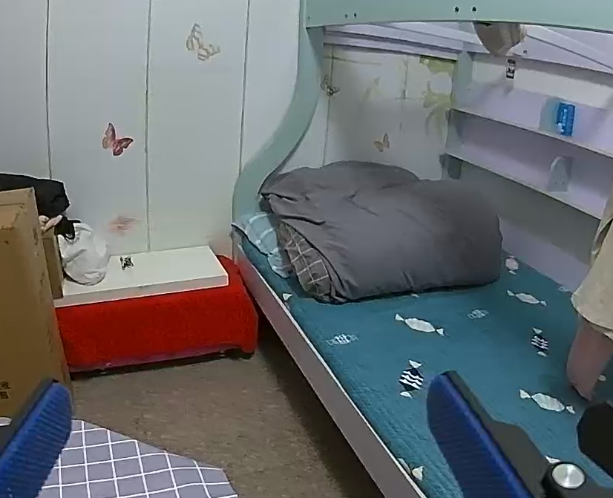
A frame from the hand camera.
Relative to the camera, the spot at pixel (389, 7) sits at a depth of 122 centimeters.
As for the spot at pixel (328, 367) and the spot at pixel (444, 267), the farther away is the spot at pixel (444, 267).
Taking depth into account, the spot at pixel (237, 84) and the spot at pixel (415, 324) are 116 centimeters apart.
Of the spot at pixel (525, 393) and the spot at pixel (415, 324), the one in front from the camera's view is the spot at pixel (525, 393).
